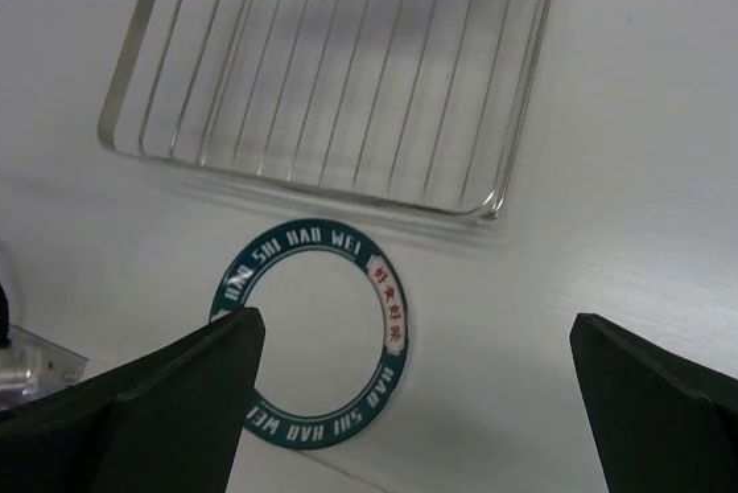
measured fingertip distance to the dish rack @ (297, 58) (centimetres): 39.1
